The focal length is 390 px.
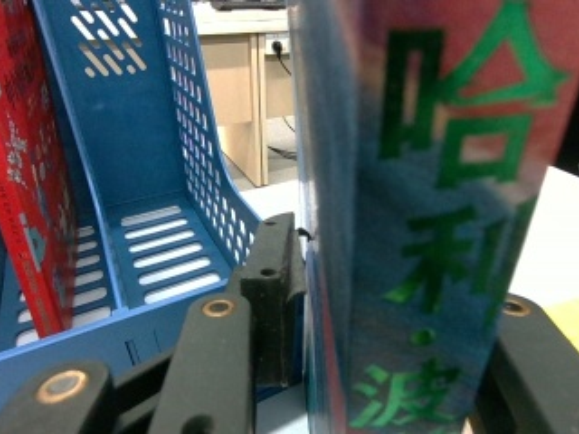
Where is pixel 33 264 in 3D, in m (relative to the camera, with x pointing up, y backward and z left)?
(-0.026, -0.216, 0.136)

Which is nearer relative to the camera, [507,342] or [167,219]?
[507,342]

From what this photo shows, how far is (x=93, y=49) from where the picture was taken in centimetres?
33.1

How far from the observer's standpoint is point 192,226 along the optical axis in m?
0.38

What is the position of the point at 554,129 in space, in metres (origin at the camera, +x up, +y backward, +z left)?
(0.008, -0.036, -0.025)

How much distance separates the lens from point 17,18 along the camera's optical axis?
0.25m

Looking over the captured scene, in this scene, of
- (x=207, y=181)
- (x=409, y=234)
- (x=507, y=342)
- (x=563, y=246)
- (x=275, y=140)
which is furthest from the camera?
(x=275, y=140)

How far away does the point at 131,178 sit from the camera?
0.40 m

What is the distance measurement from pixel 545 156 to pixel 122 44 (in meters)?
0.37

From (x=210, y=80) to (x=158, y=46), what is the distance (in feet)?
4.16

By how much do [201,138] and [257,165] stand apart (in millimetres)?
1561

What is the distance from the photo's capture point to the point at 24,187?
0.21m

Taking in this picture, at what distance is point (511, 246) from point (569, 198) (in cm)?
50.0

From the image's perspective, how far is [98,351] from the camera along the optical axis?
0.16 m

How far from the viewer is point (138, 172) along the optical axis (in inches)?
15.60

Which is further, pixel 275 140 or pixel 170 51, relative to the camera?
pixel 275 140

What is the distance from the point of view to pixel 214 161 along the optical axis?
0.959ft

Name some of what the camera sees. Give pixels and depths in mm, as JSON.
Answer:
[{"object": "red book", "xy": [11, 163], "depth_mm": 195}]
